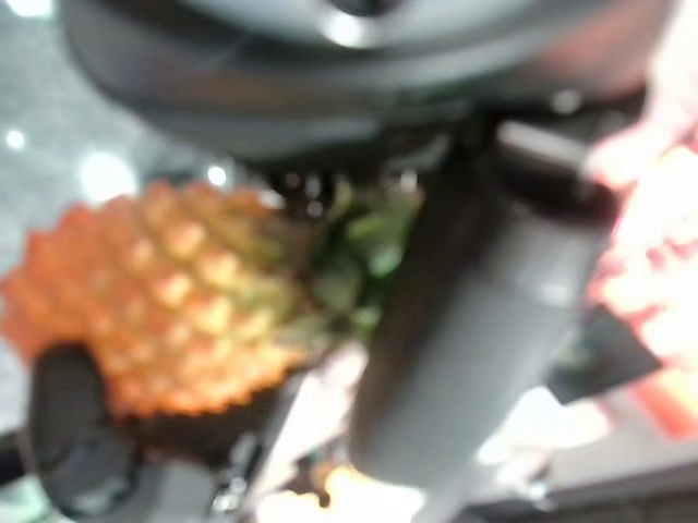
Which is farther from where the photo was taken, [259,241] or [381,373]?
[259,241]

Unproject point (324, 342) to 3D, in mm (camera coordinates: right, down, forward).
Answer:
(-15, 26, 123)

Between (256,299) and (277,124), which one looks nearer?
(277,124)

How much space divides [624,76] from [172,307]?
129mm

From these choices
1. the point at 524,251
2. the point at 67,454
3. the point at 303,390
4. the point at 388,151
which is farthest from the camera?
the point at 303,390

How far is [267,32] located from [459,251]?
39 millimetres

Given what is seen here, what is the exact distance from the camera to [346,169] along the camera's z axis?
7.5cm

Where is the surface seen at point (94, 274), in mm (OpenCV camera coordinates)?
(-92, 0, 112)

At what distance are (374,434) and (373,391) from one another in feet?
0.034

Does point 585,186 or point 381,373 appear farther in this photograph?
point 381,373

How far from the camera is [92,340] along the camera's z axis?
0.117 meters

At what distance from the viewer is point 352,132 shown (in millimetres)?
61

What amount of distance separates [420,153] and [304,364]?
9.5 cm

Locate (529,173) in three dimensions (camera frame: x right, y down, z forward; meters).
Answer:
(0.023, -0.014, 0.047)

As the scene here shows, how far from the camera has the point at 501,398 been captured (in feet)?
0.198

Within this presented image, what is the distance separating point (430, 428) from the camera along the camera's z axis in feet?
0.224

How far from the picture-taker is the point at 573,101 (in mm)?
51

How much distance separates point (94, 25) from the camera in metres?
0.045

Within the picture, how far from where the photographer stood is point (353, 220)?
0.114 m

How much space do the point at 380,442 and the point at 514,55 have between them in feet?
0.245

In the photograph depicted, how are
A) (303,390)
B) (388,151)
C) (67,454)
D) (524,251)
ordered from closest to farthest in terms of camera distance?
(524,251)
(388,151)
(67,454)
(303,390)

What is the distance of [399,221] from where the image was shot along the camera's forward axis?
11.0cm
